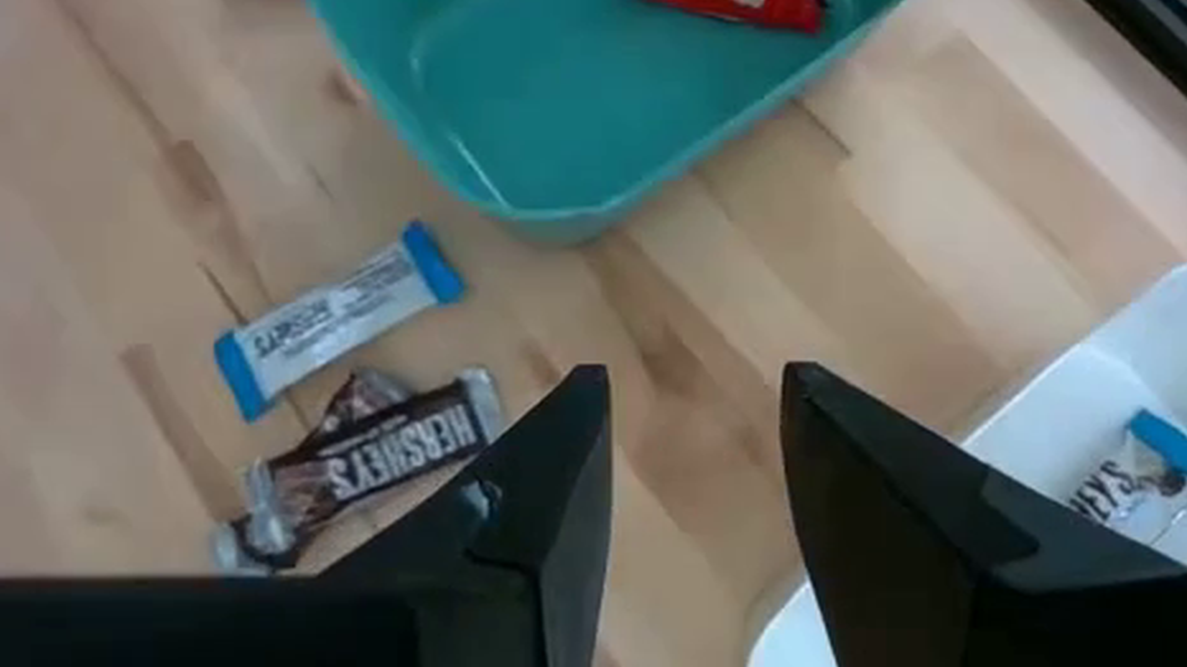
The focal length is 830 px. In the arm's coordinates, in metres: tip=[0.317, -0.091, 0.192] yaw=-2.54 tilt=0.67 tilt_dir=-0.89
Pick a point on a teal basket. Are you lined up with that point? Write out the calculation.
Teal basket: at (559, 90)
Going straight down, the gripper lands at: (701, 486)
Offset right in the image ≈ -0.056 m
Offset up in the image ≈ 0.156 m
Image right, in the arm's axes = (cos(yaw), sin(yaw)) = (cos(-2.54), sin(-2.54)) = (-0.824, -0.566)
Image up, in the arm's axes = (-sin(yaw), cos(yaw)) = (0.566, -0.824)
Move = offset right * image right + offset up * image up = -0.056 * (-0.824, -0.566) + 0.156 * (0.566, -0.824) = (0.134, -0.097) m
New position = tip + move = (0.317, -0.091) + (0.134, -0.097) = (0.451, -0.188) m
Length of the move = sqrt(0.134^2 + (-0.097)^2) = 0.165 m
Lined up (within 0.02 m)? 0.165 >= 0.02, so no
